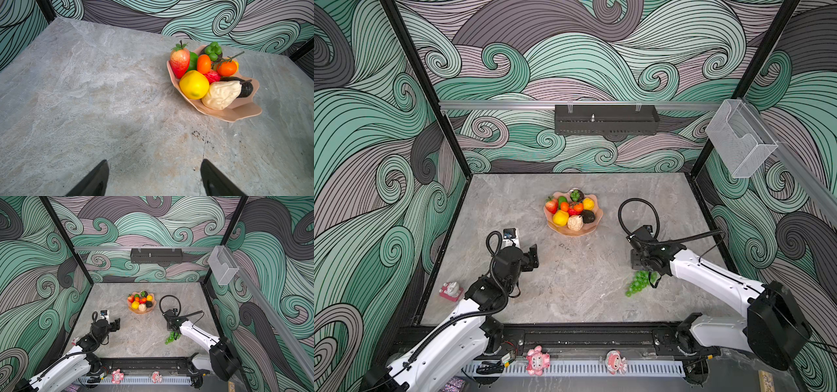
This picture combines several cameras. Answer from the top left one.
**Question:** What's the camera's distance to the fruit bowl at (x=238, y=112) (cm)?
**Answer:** 27

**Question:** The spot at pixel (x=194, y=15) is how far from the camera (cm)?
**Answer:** 47

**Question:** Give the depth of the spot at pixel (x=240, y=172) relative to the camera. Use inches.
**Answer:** 9

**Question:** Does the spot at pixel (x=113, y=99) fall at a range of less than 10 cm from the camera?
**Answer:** no

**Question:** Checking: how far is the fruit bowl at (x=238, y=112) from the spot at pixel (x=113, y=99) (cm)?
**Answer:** 31

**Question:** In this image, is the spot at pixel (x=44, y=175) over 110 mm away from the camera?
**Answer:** yes

